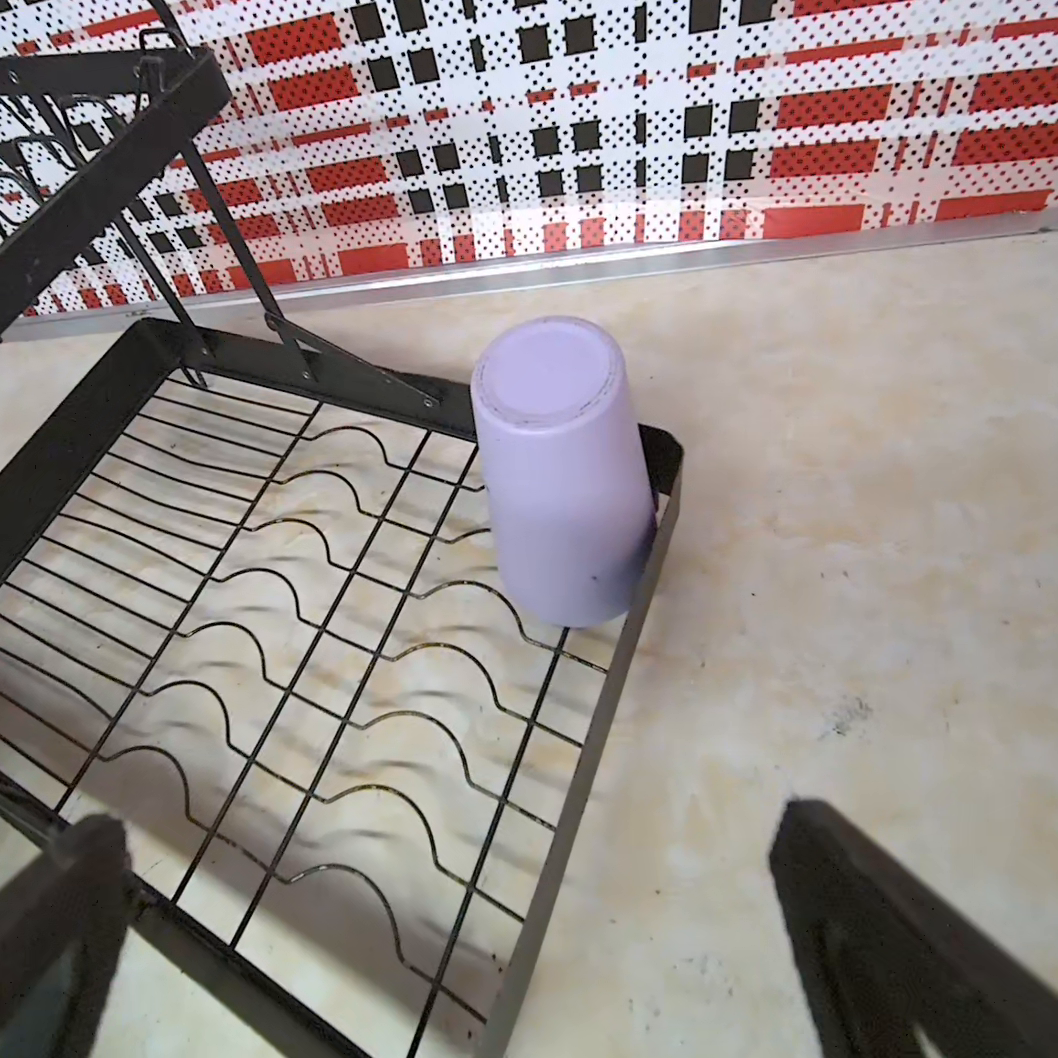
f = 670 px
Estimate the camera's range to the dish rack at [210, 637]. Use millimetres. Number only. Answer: 405
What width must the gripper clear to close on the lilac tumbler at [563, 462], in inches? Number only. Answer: 2.7
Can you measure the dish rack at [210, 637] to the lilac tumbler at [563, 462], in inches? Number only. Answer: 9.9
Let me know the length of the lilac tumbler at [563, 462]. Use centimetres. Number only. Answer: 14.8
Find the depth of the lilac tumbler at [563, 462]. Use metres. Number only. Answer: 0.266
